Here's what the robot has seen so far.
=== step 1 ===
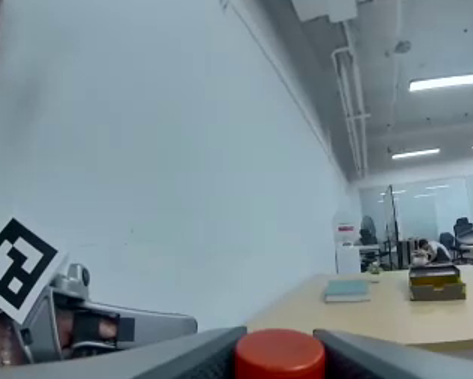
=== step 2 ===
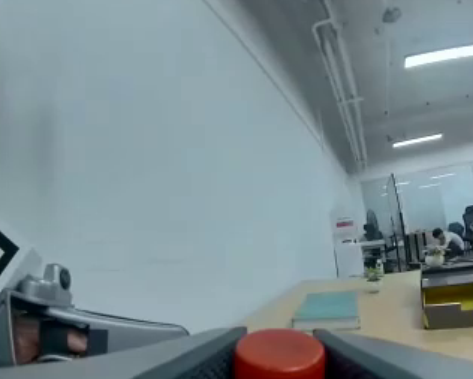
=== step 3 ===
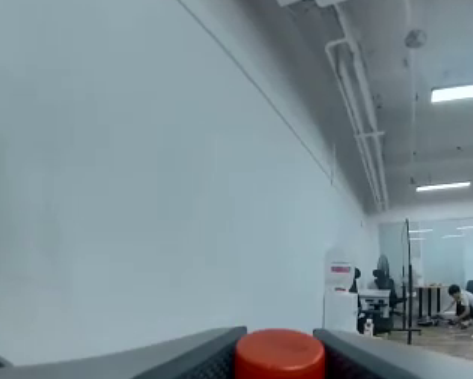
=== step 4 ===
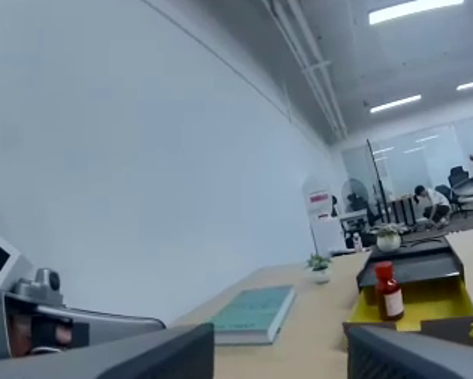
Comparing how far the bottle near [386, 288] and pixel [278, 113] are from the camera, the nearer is the bottle near [386, 288].
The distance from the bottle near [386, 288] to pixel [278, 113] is 2.47 metres.
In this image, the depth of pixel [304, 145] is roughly 3.24 metres.
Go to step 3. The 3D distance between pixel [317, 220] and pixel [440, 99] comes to 1.95 metres.
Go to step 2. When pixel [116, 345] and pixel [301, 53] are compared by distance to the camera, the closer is pixel [116, 345].
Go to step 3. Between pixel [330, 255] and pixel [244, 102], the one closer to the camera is pixel [244, 102].
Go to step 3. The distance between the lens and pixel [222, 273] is 0.98 metres.
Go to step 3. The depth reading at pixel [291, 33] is 2.20 metres.
